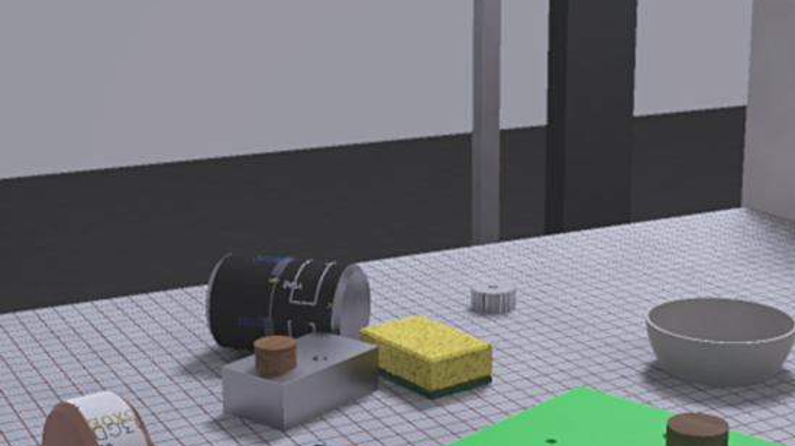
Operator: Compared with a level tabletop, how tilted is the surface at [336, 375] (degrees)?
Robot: about 90 degrees
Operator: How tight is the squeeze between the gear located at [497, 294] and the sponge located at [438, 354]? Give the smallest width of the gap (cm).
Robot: about 11.1 centimetres
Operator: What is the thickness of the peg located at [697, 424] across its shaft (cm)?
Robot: about 3.2 centimetres
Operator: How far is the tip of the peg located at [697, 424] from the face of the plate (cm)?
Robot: about 2.6 centimetres
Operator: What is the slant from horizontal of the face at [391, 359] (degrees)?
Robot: about 90 degrees
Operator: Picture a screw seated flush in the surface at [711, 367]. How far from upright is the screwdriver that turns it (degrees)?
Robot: about 69 degrees
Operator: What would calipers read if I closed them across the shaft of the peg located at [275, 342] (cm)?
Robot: about 2.9 centimetres
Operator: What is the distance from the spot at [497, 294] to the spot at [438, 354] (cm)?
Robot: about 19.7 centimetres
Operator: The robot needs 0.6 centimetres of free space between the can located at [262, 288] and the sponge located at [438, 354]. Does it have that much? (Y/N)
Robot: Y
